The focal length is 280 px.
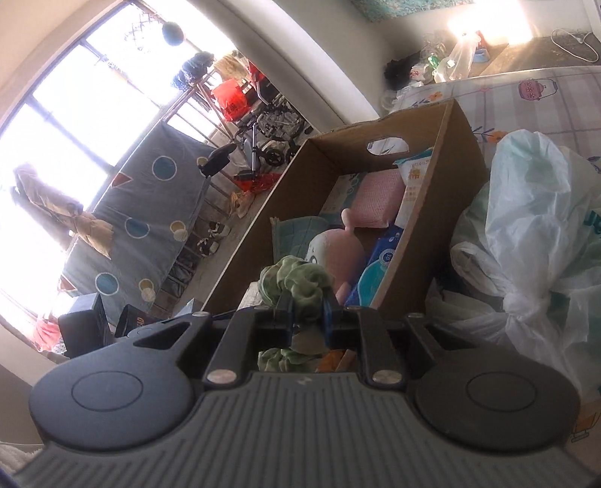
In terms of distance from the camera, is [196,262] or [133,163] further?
[196,262]

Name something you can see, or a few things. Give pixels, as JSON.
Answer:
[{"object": "green-and-white scrunchie", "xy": [297, 282]}]

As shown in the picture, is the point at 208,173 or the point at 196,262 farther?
the point at 196,262

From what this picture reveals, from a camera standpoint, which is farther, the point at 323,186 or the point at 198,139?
the point at 198,139

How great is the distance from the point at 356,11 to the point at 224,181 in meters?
1.78

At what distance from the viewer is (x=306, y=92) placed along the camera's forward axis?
160.1cm

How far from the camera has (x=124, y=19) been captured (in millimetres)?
1795

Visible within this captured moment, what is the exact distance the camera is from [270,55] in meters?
1.43

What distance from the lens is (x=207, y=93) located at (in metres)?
2.25

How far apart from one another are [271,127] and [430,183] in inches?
70.06

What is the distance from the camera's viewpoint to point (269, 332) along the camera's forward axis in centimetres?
8.9

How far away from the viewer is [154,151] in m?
2.09

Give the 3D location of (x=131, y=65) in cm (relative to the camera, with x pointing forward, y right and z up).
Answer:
(192.1, -161.7, 152.0)

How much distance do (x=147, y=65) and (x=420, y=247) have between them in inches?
111.33

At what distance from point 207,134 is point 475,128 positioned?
8.072ft

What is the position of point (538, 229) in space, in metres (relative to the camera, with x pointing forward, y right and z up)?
(0.144, 0.161, 0.000)

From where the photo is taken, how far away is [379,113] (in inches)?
61.39

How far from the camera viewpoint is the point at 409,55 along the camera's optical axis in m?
1.58
